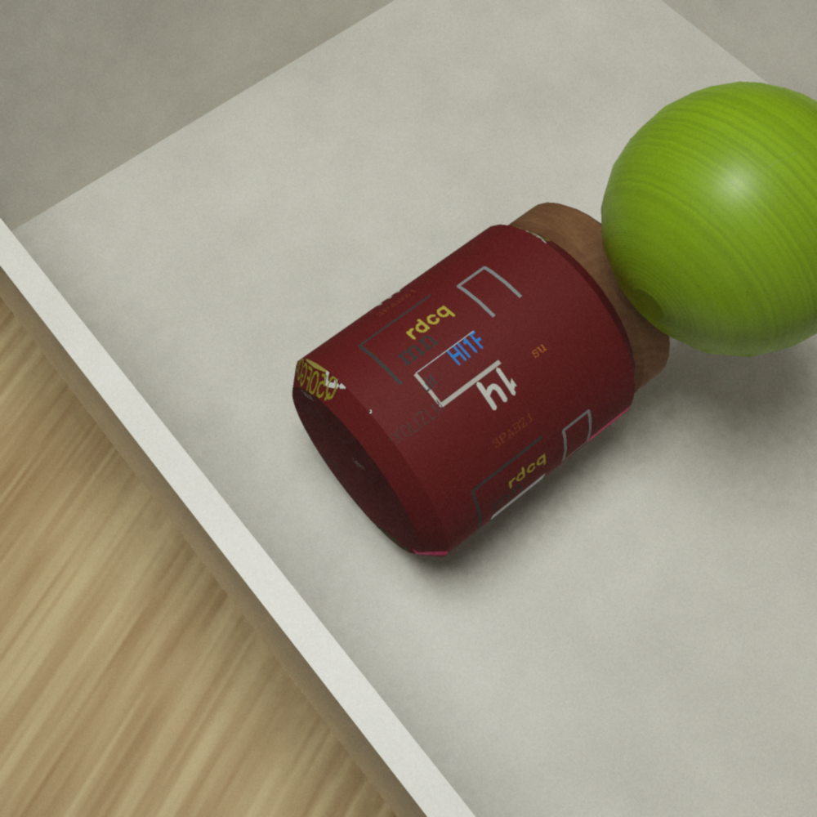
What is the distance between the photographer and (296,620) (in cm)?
21.6

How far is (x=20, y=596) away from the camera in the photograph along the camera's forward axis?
1.122ft

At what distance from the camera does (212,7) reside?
38.7cm

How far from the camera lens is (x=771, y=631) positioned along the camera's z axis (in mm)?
331

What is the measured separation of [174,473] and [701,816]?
189mm

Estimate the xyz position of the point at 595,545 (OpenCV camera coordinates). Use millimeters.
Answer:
(61, 45, 344)

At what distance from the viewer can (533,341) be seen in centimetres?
29.6

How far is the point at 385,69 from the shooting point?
0.43 m

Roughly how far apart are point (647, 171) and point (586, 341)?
56 mm

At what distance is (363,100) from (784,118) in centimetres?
21.4

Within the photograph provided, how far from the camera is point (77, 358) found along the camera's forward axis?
0.24m

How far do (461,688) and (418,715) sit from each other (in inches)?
0.61

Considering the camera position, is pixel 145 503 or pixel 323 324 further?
pixel 323 324

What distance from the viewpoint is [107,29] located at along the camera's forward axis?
1.190 feet

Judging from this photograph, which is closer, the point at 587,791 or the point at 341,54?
the point at 587,791

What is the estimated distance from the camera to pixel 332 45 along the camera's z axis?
1.447 ft

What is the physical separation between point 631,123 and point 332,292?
0.14 meters

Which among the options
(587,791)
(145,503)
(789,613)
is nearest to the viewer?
(587,791)

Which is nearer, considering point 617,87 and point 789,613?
point 789,613

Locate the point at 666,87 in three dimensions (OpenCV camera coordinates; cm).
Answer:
(10.5, -13.1, 42.9)

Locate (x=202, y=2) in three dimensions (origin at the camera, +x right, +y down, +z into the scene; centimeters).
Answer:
(-7.5, -14.7, 38.2)

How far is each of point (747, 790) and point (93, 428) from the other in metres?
0.24

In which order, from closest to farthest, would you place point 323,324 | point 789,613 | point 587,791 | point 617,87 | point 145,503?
point 587,791 → point 789,613 → point 145,503 → point 323,324 → point 617,87
